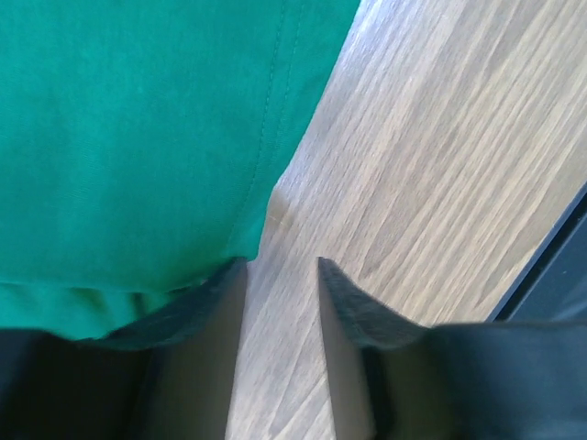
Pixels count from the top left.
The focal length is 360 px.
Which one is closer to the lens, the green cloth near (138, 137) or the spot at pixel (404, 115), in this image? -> The green cloth near (138, 137), by the look of it.
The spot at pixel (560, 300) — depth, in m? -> Somewhere near 0.256m.
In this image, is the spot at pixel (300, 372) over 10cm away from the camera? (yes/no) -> Yes.
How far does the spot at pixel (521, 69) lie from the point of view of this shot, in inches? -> Around 6.6in.
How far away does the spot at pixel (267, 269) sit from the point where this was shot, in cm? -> Depth: 17.1cm.
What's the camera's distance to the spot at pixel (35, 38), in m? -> I'd say 0.098m.
